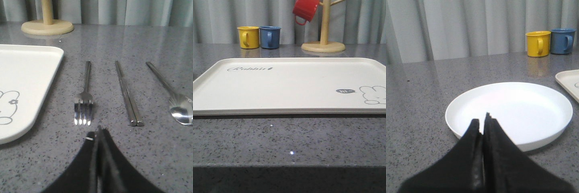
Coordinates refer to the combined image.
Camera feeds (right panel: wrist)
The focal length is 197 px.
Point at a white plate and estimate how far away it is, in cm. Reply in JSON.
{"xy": [511, 109], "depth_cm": 32.6}
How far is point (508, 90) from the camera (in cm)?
37.8
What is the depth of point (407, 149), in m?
0.26
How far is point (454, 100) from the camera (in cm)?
33.3
